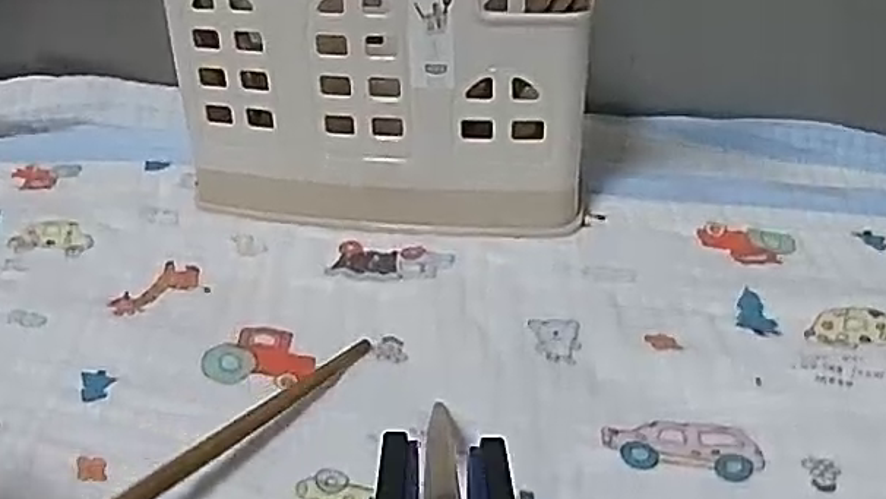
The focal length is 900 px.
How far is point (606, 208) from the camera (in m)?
0.43
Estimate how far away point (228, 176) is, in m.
0.43
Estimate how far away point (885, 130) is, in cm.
48.3
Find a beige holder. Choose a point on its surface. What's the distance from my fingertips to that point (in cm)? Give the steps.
Where the fingertips would meet: pixel (438, 485), depth ≈ 12.9 cm
Beige holder: pixel (385, 60), depth ≈ 38.0 cm
Ahead = object depth - fingertip depth = 38.0 - 12.9 = 25.1 cm
Right of the fingertips ≈ -2.1 cm
Down from the fingertips ≈ -11.2 cm
Straight-line distance = √(ahead² + right² + down²) = √(25.1² + (-2.1)² + (-11.2)²) = 27.6 cm
